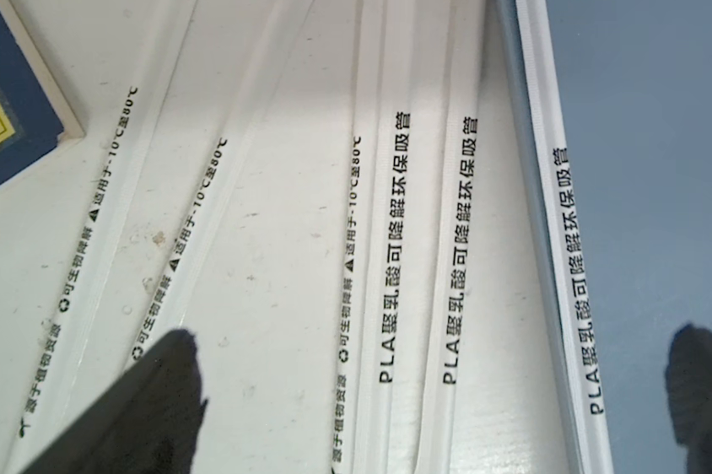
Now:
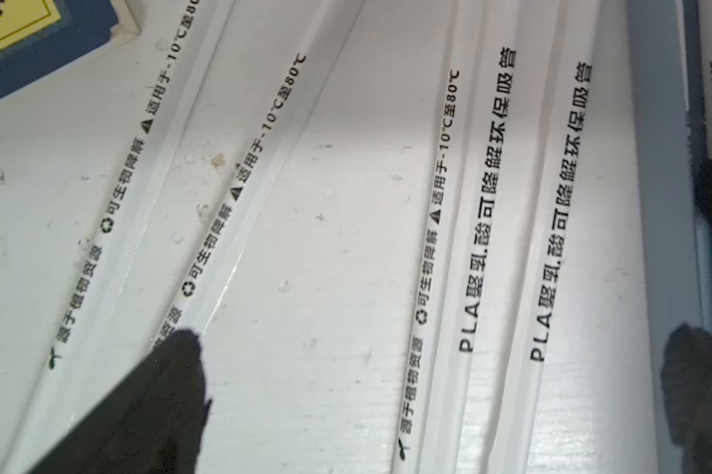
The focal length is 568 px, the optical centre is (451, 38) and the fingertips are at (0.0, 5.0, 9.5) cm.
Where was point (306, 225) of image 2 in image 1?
[239, 285]
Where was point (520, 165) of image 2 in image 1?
[421, 212]
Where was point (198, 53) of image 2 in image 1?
[135, 148]
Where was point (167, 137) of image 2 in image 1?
[113, 223]
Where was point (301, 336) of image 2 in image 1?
[241, 385]
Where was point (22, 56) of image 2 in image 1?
out of view
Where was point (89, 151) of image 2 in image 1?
[46, 242]
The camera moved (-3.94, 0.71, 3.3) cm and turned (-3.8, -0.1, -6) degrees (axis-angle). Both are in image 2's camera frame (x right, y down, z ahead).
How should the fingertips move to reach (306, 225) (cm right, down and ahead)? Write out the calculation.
In image 1: (239, 285)
Lens distortion: small
Without the rotation = (239, 285) rotated by (3.8, 0.1, 6) degrees = (223, 219)
Shift in x = 223 − 306 = -83 px
Pixels from centre = 223 − 451 = -228 px
Depth = (focal length × move right − pixels from centre × move ahead) / shift = (568 × (-3.94) − (-228) × 3.3) / (-83) = (-2237.92 − (-752.4)) / (-83) = -1485.52 / (-83) = 17.9 cm
Right of the camera ≈ -4.6 cm
Down from the camera ≈ 5.6 cm
From the fingertips = (right, down, depth) − fingertips = (-4.6, 5.6, 17.9) − (0.0, 5.0, 9.5) = (-4.6, 0.6, 8.4) cm
Between the fingers? no
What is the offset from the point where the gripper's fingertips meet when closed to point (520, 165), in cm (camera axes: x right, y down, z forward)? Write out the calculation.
In image 1: (421, 212)
Lens distortion: small
Without the rotation = (421, 212) rotated by (3.8, 0.1, 6) degrees = (407, 168)
Shift in x = 407 − 520 = -113 px
Pixels from centre = 407 − 451 = -44 px
Depth = (focal length × move right − pixels from centre × move ahead) / shift = (568 × (-3.94) − (-44) × 3.3) / (-113) = (-2237.92 − (-145.2)) / (-113) = -2092.72 / (-113) = 18.5 cm
Right of the camera ≈ 2.3 cm
Down from the camera ≈ 3.9 cm
From the fingertips = (right, down, depth) − fingertips = (2.3, 3.9, 18.5) − (0.0, 5.0, 9.5) = (2.3, -1.1, 9.0) cm
Between the fingers? no
